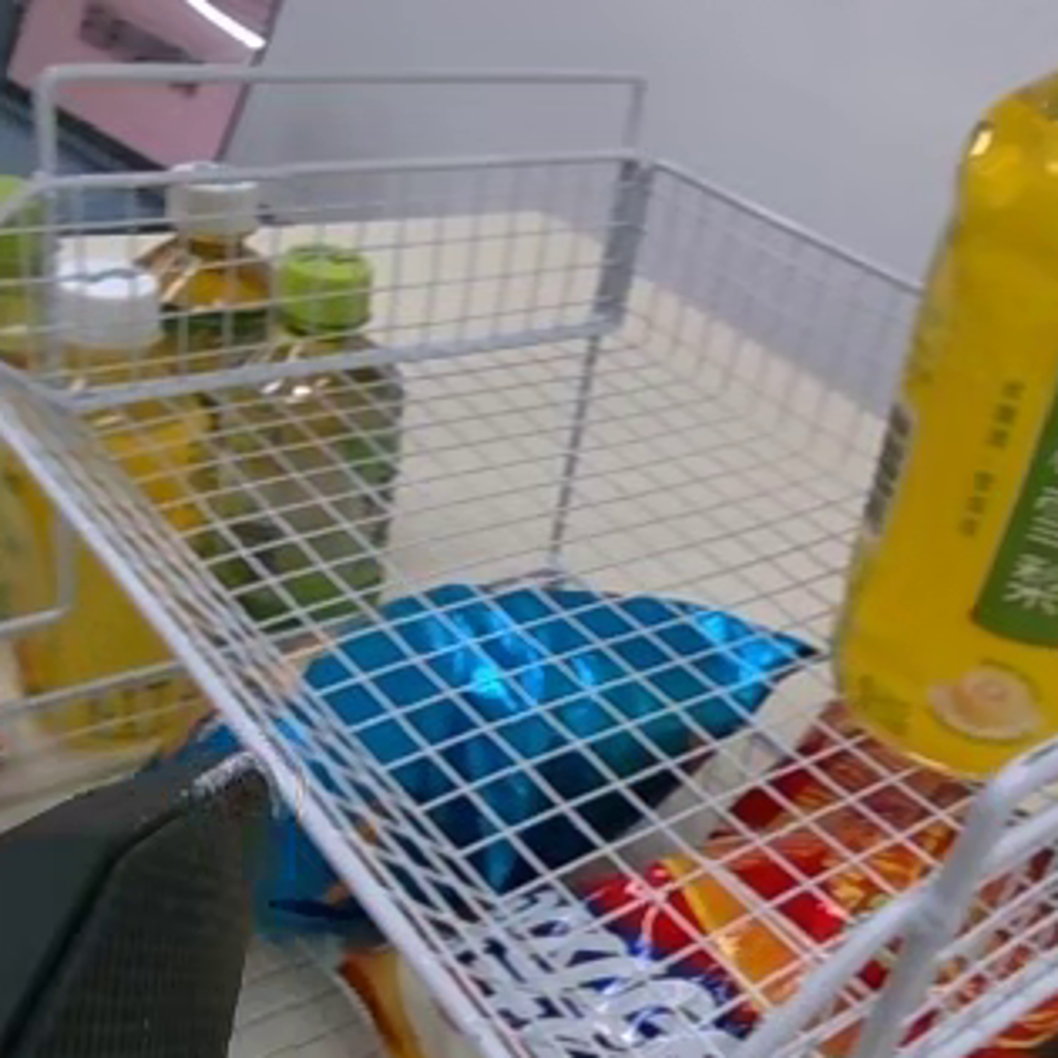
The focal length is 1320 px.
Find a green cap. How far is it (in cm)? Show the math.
Pixel: (324, 280)
Edge pixels: (277, 288), (371, 288)
Apparent size = 371 - 277 = 94 px
Real size ≈ 2.8 cm
Depth = focal length × real size / apparent size = 1320 × 2.8 / 94 = 39.3 cm
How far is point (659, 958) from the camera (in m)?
0.277
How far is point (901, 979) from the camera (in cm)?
15.3
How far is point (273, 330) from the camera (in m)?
0.399
